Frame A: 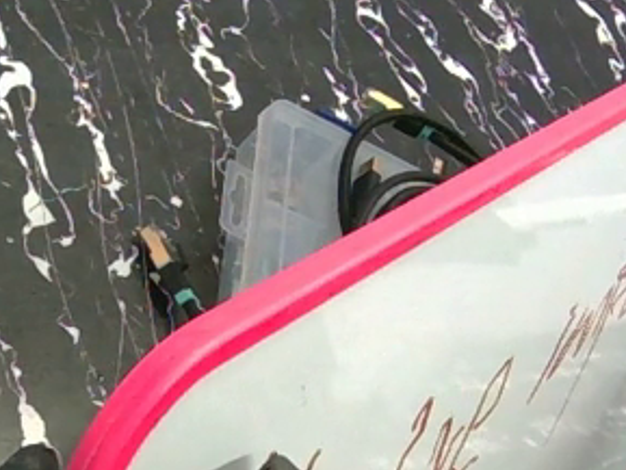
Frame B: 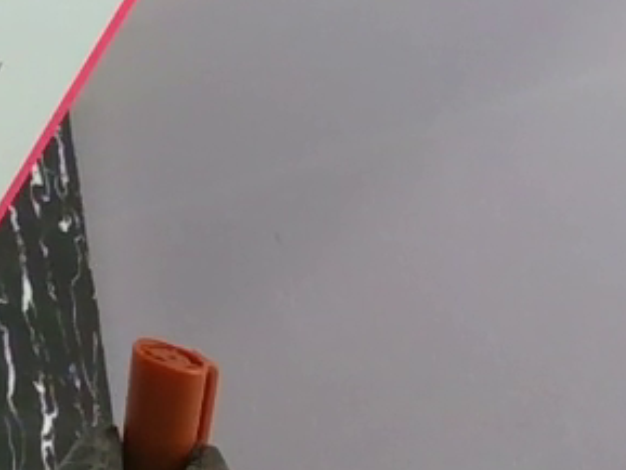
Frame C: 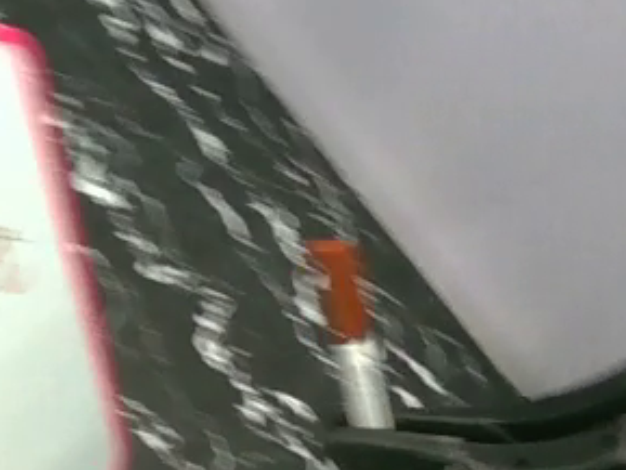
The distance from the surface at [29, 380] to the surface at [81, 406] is 6.1 cm.
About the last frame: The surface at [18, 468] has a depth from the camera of 43.6 cm.
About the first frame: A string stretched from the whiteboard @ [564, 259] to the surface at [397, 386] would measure 7.3 cm.
